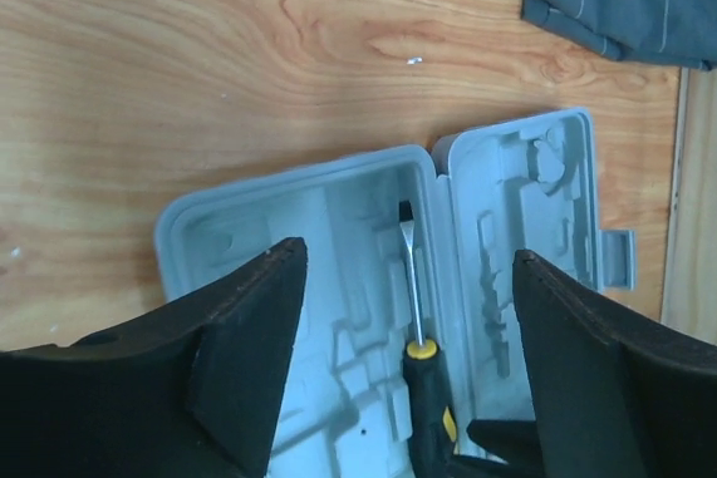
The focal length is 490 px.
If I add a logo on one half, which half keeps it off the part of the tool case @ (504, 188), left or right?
left
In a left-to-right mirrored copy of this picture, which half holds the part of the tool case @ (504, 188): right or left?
left
